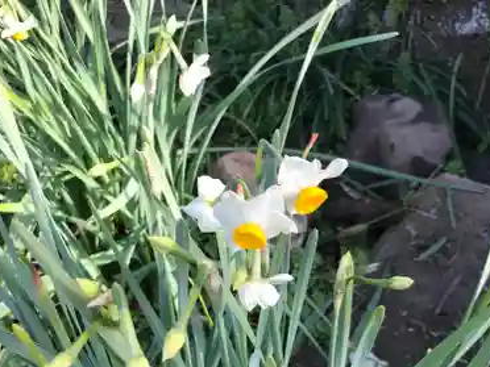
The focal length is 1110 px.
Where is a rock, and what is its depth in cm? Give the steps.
Position in the image: (399, 134)
Edges: (353, 125), (451, 145)
Size in the image = sqrt((451 - 353)**2 + (145 - 125)**2) = 100 px
Real size ~ 8.4 cm
Depth = focal length * real size / size in the image = 1110 * 8.4 / 100 = 93.2 cm
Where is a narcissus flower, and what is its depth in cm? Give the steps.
Position in the image: (253, 219)
Edges: (219, 221), (289, 217)
Size in the image = sqrt((289 - 219)**2 + (221 - 217)**2) = 70 px
Real size ~ 2.9 cm
Depth = focal length * real size / size in the image = 1110 * 2.9 / 70 = 46.0 cm
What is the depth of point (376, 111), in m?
0.960
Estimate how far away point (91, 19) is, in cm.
84.7
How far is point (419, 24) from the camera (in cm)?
103.6
